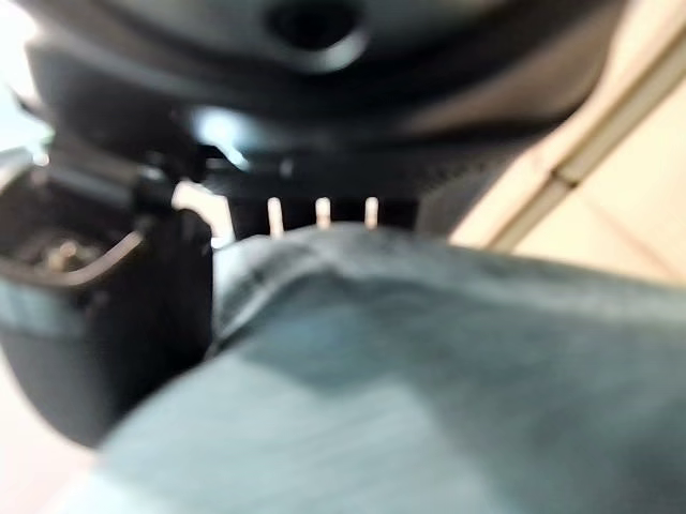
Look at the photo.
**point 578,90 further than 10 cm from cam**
No.

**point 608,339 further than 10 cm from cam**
No.

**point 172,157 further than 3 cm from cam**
Yes.

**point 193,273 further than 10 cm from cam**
No.

